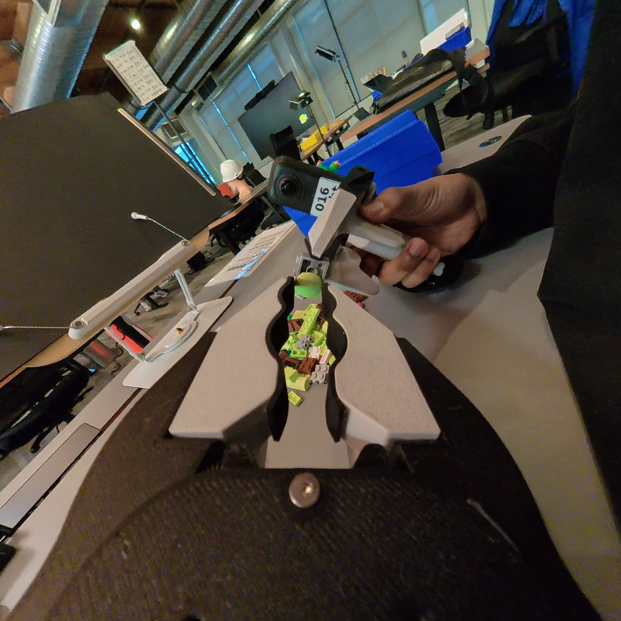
which nearer the spot at pixel [131, 24] or the spot at pixel [260, 431]: The spot at pixel [260, 431].
distance from the spot at pixel [116, 117] to the spot at pixel [131, 24]: 501.7 centimeters.
the spot at pixel [116, 117] depth from viewpoint: 46.7 centimeters.
